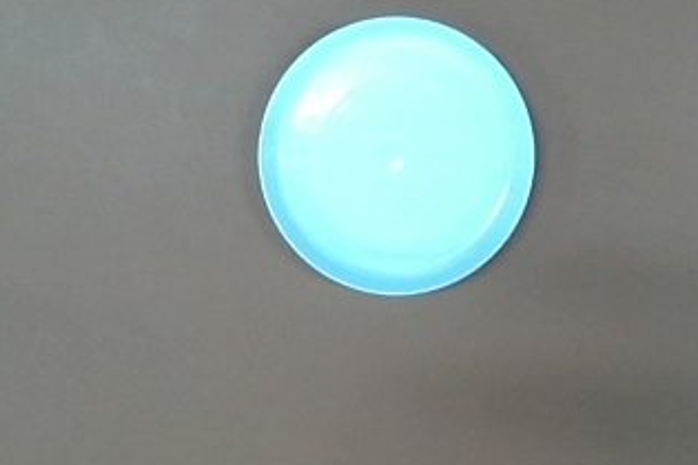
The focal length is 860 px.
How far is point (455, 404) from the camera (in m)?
0.620
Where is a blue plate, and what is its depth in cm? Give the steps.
Pixel: (395, 153)
Opposite edges: (396, 16), (396, 295)
Size in pixels = 295 - 16 = 279 px
Physical size ~ 18.7 cm
Distance = focal length * physical size / size in pixels = 860 * 18.7 / 279 = 57.6 cm
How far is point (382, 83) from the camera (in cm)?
58.3
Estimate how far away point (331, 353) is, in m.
0.615
